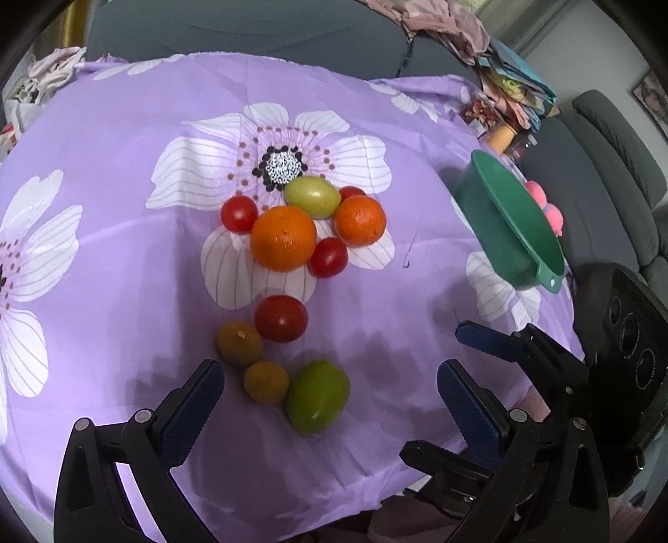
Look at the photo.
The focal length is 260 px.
point (312, 270) or point (488, 226) nearer to camera
Tell me briefly.
Answer:
I'd say point (312, 270).
dist point (312, 270) to point (424, 339)? Tell me briefly.
Answer:
Around 10.4 cm.
Please report the distance between the lens and point (527, 224). Tell me briefly.
Answer:
Approximately 32.5 cm.
Determine whether point (424, 339) is located at a distance greater than 32 cm from the camera. Return a boolean.
Answer:
False
I'd like the distance from the camera to point (200, 250). Tell me briefly.
Answer:
Its depth is about 14.7 cm.
Is point (293, 470) or is point (234, 108) the farther one from the camera? Tell me briefly.
Answer:
Point (234, 108) is deeper.
